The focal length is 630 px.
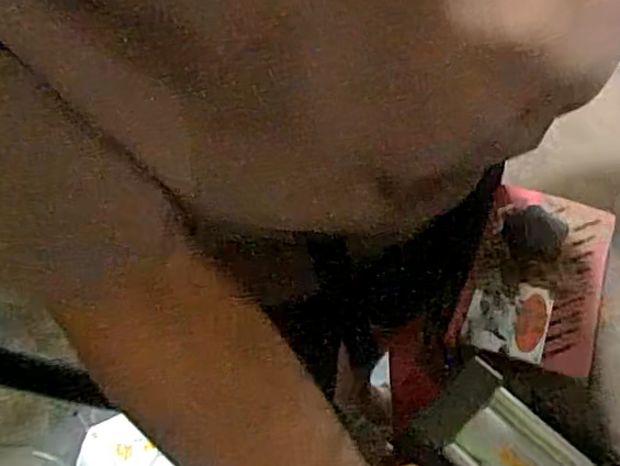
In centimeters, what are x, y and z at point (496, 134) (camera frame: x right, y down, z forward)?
(11.8, -6.2, 39.1)

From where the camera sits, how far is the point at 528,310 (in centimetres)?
59.6

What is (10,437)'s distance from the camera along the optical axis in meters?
1.520

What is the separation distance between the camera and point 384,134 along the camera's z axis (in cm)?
37.4

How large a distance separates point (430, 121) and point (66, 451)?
138.6 centimetres

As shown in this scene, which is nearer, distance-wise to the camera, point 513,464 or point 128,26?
point 128,26

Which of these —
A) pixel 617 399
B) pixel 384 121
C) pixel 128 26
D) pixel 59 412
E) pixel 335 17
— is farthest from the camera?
pixel 59 412

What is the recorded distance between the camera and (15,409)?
155.7 centimetres

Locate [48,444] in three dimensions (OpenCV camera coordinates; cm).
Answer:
(-59.0, 47.8, 146.2)

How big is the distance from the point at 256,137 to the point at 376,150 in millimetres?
83

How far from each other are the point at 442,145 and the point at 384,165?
39 mm

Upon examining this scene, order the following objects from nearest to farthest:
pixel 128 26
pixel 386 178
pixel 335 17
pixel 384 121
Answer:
pixel 128 26 < pixel 335 17 < pixel 384 121 < pixel 386 178

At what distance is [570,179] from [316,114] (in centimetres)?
183.6

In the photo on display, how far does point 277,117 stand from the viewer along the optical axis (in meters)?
0.331

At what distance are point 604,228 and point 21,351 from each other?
561 millimetres

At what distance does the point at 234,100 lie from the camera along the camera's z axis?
0.310 m

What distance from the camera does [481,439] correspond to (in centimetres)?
42.6

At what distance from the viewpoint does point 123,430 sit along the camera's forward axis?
1.089 metres

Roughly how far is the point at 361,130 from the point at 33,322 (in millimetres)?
308

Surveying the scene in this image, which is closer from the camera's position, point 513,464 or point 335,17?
point 335,17

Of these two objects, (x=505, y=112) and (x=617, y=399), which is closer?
(x=505, y=112)

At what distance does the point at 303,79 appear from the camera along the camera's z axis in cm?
31.6

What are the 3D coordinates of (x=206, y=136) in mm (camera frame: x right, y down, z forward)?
(-52, -48, 319)
